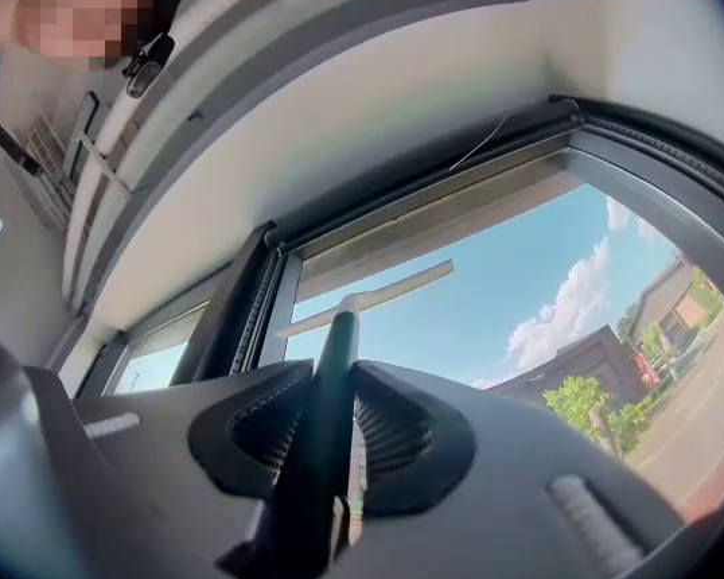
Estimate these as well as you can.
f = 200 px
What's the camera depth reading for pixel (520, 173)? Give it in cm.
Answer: Close to 34.8 cm.
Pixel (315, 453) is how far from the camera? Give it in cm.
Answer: 7.8 cm from the camera.
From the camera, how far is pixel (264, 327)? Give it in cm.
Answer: Approximately 29.4 cm.
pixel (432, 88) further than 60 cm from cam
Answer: no
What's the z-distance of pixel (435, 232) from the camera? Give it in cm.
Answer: Depth: 42.5 cm.
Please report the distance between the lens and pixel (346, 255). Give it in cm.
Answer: Roughly 45.6 cm from the viewpoint.
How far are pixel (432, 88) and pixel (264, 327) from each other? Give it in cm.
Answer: Somewhere around 55.1 cm.
